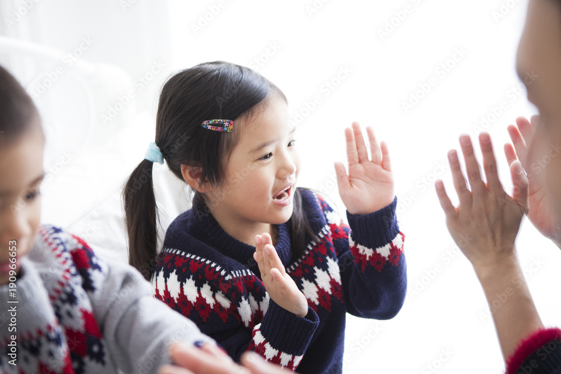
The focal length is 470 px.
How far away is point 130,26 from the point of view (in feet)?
6.64

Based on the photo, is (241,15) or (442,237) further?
(241,15)

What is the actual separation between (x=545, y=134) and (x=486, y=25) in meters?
0.80

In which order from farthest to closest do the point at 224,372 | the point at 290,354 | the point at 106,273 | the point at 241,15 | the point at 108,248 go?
the point at 241,15 > the point at 108,248 > the point at 290,354 > the point at 106,273 > the point at 224,372

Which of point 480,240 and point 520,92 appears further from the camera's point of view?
point 520,92

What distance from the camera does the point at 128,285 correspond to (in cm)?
60

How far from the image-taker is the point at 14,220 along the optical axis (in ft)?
1.52

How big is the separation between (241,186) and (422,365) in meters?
0.87

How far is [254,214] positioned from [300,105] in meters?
0.76

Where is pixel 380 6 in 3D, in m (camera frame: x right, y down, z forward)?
(0.30, -0.55, 1.42)

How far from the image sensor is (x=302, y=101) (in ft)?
5.26

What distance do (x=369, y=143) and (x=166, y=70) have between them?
1320 millimetres

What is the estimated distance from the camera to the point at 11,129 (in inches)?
17.9

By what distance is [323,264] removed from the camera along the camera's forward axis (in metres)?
1.00

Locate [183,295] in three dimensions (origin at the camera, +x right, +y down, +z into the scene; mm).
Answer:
(-185, 207, 886)

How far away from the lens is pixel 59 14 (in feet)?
6.23

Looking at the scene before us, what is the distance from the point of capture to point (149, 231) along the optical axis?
3.40 ft

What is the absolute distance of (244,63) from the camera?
5.73ft

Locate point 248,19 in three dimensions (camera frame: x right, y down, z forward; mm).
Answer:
(-121, -627, 1749)

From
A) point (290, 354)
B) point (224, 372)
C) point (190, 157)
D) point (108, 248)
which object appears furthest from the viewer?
point (108, 248)

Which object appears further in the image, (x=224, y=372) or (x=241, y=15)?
(x=241, y=15)

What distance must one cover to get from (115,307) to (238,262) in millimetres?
398

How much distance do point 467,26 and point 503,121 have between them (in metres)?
0.31
